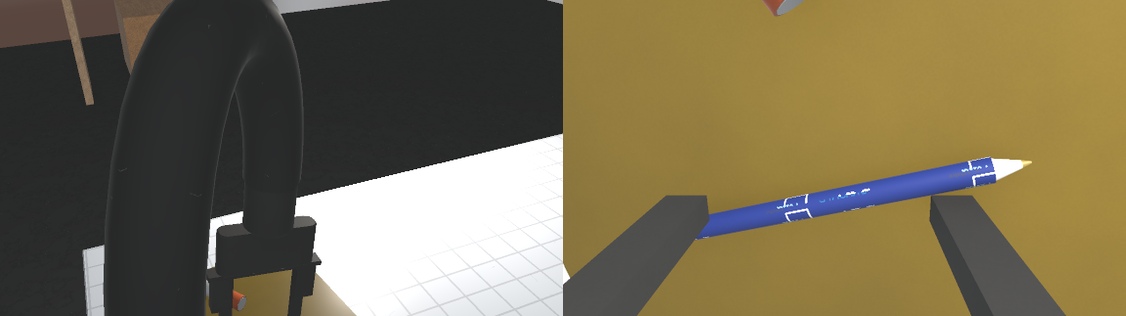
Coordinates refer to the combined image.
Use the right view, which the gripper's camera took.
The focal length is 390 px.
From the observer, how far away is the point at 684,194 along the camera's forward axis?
0.480 feet

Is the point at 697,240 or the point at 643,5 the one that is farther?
the point at 697,240

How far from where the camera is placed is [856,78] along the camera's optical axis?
12.2cm

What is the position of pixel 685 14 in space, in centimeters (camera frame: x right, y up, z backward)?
(-5.0, 4.5, -12.3)

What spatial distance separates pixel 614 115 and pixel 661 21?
0.039 m

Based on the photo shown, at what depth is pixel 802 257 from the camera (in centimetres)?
14.8

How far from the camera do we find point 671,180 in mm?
145

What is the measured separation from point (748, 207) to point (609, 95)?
62 millimetres

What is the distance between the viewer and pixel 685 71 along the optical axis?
130mm

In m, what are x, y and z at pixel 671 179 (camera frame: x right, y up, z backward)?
(-0.064, -0.008, -0.145)

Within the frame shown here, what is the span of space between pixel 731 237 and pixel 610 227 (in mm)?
50

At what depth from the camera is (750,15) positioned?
12.1 cm

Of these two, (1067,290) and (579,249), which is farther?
(579,249)

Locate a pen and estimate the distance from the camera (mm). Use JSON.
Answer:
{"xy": [862, 194], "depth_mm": 127}

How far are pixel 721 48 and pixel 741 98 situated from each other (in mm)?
17

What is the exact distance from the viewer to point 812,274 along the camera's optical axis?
0.494ft

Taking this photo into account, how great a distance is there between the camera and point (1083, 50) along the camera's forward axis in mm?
111
